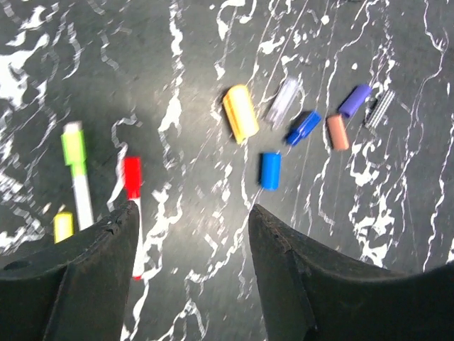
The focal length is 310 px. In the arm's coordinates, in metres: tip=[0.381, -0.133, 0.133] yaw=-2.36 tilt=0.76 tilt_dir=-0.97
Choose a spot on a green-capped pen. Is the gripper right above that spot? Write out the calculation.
Green-capped pen: pixel (76, 171)
Spot straight below the gripper: (172, 176)
Error right in the image ~ -0.076 m
Error up in the image ~ 0.007 m
Image right, in the arm's axes = (cos(yaw), sin(yaw)) = (cos(-2.36), sin(-2.36)) = (-0.710, -0.704)
Image up, in the arm's axes = (-sin(yaw), cos(yaw)) = (0.704, -0.710)
Move = error right * image right + error up * image up = -0.076 * (-0.710, -0.704) + 0.007 * (0.704, -0.710) = (0.059, 0.049) m
New position = tip + move = (0.381, -0.133) + (0.059, 0.049) = (0.440, -0.084) m
Distance to move = sqrt(0.059**2 + 0.049**2) = 0.077 m
Lined up (within 0.02 m)? 0.077 >= 0.02, so no
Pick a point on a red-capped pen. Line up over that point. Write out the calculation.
Red-capped pen: pixel (132, 181)
Spot straight below the gripper: (172, 176)
Error right in the image ~ -0.033 m
Error up in the image ~ -0.002 m
Image right, in the arm's axes = (cos(yaw), sin(yaw)) = (cos(-2.36), sin(-2.36)) = (-0.710, -0.704)
Image up, in the arm's axes = (-sin(yaw), cos(yaw)) = (0.704, -0.710)
Move = error right * image right + error up * image up = -0.033 * (-0.710, -0.704) + (-0.002) * (0.704, -0.710) = (0.022, 0.025) m
New position = tip + move = (0.381, -0.133) + (0.022, 0.025) = (0.403, -0.108) m
Distance to move = sqrt(0.022**2 + 0.025**2) = 0.033 m
Already lined up (within 0.02 m)? 0.033 >= 0.02, so no
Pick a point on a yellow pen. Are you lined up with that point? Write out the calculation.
Yellow pen: pixel (63, 226)
Spot straight below the gripper: (172, 176)
Error right in the image ~ -0.088 m
Error up in the image ~ -0.036 m
Image right, in the arm's axes = (cos(yaw), sin(yaw)) = (cos(-2.36), sin(-2.36)) = (-0.710, -0.704)
Image up, in the arm's axes = (-sin(yaw), cos(yaw)) = (0.704, -0.710)
Move = error right * image right + error up * image up = -0.088 * (-0.710, -0.704) + (-0.036) * (0.704, -0.710) = (0.037, 0.088) m
New position = tip + move = (0.381, -0.133) + (0.037, 0.088) = (0.418, -0.045) m
Distance to move = sqrt(0.037**2 + 0.088**2) = 0.095 m
Lined up (within 0.02 m)? 0.095 >= 0.02, so no
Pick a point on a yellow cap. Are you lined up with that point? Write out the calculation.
Yellow cap: pixel (240, 113)
Spot straight below the gripper: (172, 176)
Error right in the image ~ 0.054 m
Error up in the image ~ 0.053 m
Image right, in the arm's axes = (cos(yaw), sin(yaw)) = (cos(-2.36), sin(-2.36)) = (-0.710, -0.704)
Image up, in the arm's axes = (-sin(yaw), cos(yaw)) = (0.704, -0.710)
Move = error right * image right + error up * image up = 0.054 * (-0.710, -0.704) + 0.053 * (0.704, -0.710) = (-0.001, -0.076) m
New position = tip + move = (0.381, -0.133) + (-0.001, -0.076) = (0.380, -0.209) m
Distance to move = sqrt((-0.001)**2 + (-0.076)**2) = 0.076 m
Lined up (within 0.02 m)? 0.076 >= 0.02, so no
